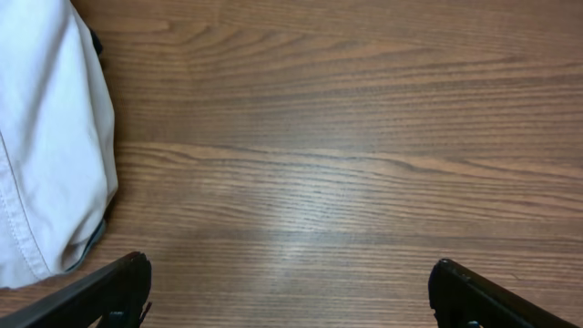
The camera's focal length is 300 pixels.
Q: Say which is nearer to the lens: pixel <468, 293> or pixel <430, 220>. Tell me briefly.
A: It's pixel <468, 293>.
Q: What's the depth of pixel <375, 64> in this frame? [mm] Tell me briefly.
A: The camera is 297 millimetres from pixel <375, 64>.
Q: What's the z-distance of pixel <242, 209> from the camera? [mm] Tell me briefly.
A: 249 millimetres from the camera.
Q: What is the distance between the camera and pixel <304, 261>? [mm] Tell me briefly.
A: It's 244 millimetres away.
